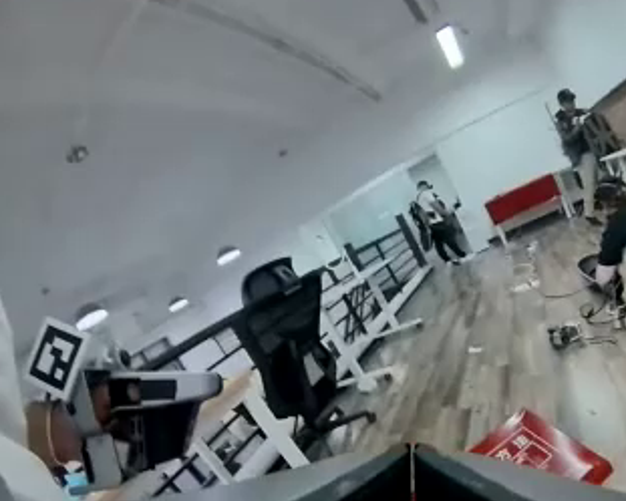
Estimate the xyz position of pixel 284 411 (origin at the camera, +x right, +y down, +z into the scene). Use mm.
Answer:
(-174, 786, 1427)

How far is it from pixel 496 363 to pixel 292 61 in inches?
159.98

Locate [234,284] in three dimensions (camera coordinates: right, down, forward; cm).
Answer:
(-157.5, 65.5, 628.6)

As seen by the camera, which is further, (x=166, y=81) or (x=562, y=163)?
(x=562, y=163)

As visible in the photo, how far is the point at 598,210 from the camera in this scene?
9.248 ft

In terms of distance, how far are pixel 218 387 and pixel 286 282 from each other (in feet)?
3.544

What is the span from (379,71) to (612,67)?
3375mm

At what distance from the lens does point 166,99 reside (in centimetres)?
351.8

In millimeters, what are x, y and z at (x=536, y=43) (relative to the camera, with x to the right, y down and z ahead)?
(3417, -3764, 3852)

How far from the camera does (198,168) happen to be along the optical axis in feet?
17.461

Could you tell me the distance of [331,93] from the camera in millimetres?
4871

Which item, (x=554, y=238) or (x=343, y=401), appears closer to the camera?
(x=343, y=401)

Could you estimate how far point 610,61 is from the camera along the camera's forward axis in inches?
80.44

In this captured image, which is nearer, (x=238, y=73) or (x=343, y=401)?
(x=343, y=401)

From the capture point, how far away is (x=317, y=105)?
16.700 feet

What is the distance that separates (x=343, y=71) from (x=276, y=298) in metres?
4.063

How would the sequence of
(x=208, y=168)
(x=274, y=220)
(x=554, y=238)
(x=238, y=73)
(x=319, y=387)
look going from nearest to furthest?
(x=319, y=387) → (x=554, y=238) → (x=238, y=73) → (x=208, y=168) → (x=274, y=220)

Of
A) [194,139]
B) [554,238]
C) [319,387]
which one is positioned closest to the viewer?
[319,387]

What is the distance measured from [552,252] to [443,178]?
286.9cm

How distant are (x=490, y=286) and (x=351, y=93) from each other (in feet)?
13.127

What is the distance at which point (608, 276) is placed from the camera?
1.006 m

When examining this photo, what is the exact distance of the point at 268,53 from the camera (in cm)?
347.5

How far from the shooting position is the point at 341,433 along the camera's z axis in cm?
173.9
